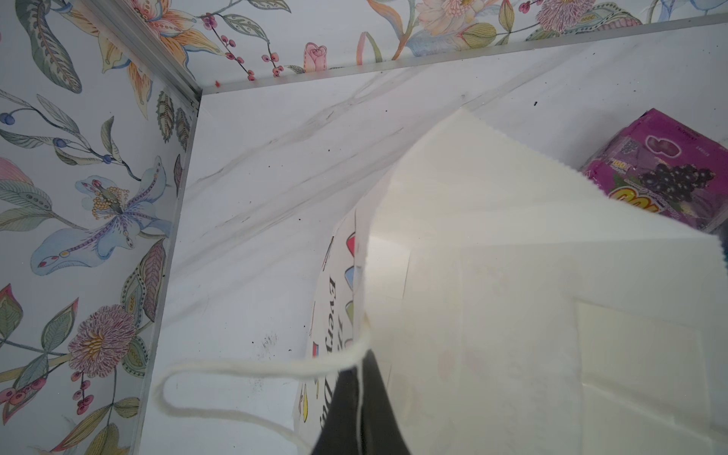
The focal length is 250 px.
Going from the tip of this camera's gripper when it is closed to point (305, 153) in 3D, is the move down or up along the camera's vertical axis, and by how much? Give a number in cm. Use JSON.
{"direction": "up", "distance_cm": 16.2}

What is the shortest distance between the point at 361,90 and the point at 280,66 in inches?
7.15

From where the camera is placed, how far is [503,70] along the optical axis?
0.453 m

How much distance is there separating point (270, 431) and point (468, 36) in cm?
68.2

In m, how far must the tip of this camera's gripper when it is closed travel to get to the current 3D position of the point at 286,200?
0.366

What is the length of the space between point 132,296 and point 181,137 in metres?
0.303

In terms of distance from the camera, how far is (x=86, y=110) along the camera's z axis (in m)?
0.367

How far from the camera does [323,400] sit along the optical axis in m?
0.098

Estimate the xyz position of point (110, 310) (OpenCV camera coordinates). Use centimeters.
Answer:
(-37.6, 12.6, 38.2)

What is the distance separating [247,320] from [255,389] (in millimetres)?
87

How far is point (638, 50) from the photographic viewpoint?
0.431 m

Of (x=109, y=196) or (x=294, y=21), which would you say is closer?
(x=109, y=196)

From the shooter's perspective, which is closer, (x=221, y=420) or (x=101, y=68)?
(x=221, y=420)

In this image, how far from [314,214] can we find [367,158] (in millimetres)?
125

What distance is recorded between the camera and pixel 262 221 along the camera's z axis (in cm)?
42.3

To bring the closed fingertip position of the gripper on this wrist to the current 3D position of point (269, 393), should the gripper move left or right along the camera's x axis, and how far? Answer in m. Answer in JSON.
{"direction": "left", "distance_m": 0.124}

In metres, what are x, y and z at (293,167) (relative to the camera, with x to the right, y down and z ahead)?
(-0.117, -0.088, 0.446)

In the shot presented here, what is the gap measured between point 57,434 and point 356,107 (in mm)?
592

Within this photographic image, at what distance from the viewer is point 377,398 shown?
7.1 cm

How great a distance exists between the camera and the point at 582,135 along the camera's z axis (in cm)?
39.9

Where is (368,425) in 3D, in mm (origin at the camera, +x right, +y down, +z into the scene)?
(2, 47, 63)

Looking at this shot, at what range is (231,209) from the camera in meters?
0.437

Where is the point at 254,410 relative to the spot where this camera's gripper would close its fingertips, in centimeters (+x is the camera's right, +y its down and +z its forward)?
(-14.2, 18.8, 24.9)

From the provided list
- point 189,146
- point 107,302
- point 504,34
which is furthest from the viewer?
point 189,146

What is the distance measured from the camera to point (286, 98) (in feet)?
1.617

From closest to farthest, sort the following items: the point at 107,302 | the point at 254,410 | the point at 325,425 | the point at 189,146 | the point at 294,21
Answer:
the point at 325,425 → the point at 254,410 → the point at 107,302 → the point at 294,21 → the point at 189,146

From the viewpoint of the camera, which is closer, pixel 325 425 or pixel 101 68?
pixel 325 425
